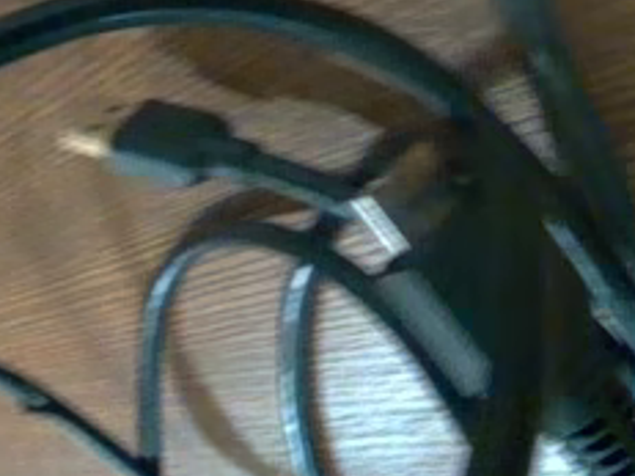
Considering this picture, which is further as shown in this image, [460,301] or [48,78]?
[48,78]

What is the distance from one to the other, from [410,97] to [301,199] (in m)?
0.026

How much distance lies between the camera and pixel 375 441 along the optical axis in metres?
0.184

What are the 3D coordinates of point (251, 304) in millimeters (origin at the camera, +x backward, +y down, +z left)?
(-189, 14, 14)

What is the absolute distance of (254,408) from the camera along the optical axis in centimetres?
20.6

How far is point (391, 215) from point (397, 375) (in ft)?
0.208

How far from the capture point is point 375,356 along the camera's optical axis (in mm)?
172

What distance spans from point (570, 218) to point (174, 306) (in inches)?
4.22

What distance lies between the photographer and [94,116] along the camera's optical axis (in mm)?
194

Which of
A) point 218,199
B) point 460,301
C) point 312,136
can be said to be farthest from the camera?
point 218,199

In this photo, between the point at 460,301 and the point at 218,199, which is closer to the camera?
the point at 460,301

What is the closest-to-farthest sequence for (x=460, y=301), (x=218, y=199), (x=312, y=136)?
(x=460, y=301) < (x=312, y=136) < (x=218, y=199)

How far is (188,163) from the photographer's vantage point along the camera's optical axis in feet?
0.501

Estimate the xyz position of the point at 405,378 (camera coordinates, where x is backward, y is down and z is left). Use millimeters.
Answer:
(-169, 27, -16)

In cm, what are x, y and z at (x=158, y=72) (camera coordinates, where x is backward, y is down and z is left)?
(-17.5, -3.2, 3.1)

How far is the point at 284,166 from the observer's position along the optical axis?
0.497ft

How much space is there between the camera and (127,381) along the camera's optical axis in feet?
0.776

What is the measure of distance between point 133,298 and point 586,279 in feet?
0.397

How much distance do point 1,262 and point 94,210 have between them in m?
0.058

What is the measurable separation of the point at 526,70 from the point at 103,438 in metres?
0.176

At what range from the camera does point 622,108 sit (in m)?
0.121

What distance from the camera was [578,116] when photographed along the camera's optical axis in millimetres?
124
